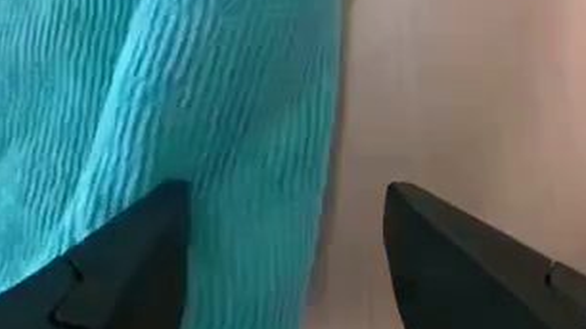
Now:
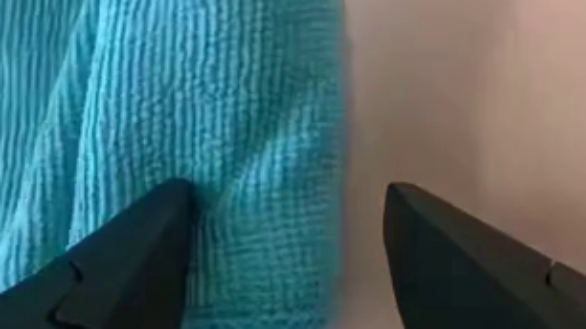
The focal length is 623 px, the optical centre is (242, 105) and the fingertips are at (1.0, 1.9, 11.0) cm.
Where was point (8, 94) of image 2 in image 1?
[71, 106]
